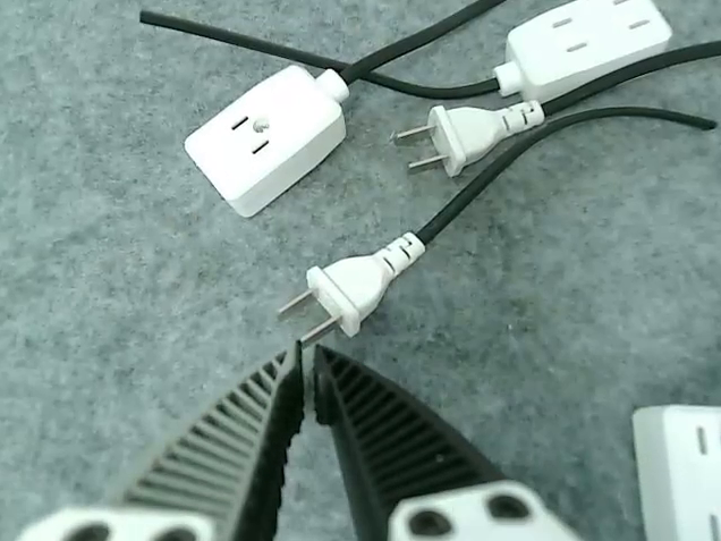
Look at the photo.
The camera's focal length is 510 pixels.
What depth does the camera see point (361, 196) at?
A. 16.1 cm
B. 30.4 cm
A
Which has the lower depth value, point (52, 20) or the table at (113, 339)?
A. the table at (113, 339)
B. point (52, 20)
A
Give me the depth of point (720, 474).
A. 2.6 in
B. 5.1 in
B
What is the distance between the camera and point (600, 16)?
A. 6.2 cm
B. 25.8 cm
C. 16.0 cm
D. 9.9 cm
C
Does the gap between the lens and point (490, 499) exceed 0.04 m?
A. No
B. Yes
B
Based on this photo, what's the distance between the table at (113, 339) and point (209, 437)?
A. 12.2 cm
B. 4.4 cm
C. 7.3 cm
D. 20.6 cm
C
